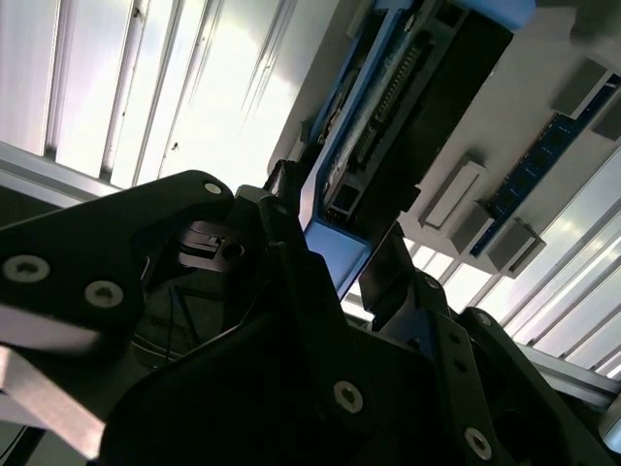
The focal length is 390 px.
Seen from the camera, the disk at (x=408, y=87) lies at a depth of 102 mm.
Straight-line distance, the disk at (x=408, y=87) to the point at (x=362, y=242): 46 mm.
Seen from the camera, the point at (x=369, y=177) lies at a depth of 114 mm.
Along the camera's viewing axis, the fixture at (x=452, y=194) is 269 mm out.
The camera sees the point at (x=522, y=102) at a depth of 244 mm.
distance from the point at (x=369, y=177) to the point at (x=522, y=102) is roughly 188 mm
